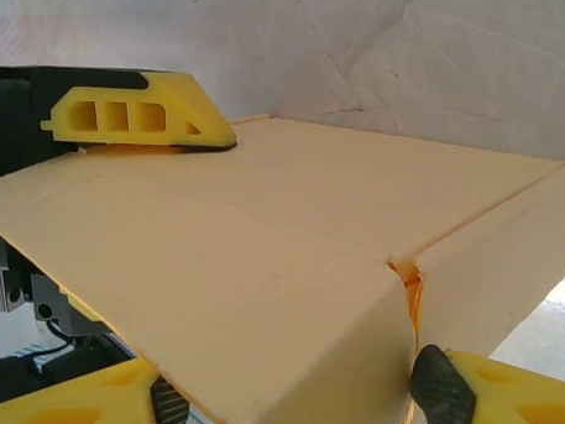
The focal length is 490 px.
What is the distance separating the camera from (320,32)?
214 millimetres

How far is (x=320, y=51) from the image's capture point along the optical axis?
0.22 m

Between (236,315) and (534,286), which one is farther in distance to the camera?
(534,286)

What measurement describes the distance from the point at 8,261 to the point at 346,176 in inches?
5.18

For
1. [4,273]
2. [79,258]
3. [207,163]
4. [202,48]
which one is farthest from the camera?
[202,48]

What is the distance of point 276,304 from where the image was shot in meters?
0.09

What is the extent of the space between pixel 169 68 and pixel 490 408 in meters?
0.29

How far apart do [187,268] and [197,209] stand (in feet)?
0.10

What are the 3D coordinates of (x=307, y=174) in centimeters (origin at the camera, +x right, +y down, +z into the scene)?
(0.8, -1.2, 15.8)

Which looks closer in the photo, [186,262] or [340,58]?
[186,262]

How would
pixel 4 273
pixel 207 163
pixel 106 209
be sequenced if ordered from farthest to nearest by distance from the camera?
pixel 4 273 → pixel 207 163 → pixel 106 209

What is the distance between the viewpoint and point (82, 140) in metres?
0.18

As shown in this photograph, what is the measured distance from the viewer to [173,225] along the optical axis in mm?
127

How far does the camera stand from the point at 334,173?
158 millimetres

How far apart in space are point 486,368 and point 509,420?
0.02 m

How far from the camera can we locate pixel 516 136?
0.541ft

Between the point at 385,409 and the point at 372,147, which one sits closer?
the point at 385,409

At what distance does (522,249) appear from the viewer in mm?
130

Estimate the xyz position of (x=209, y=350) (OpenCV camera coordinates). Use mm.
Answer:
(-12, 23, 83)

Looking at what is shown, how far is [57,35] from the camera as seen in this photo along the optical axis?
0.43m

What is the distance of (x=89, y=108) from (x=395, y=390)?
0.466 feet

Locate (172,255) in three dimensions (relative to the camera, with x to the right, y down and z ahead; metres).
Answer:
(-0.025, 0.010, 0.113)

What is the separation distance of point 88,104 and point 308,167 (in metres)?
0.08
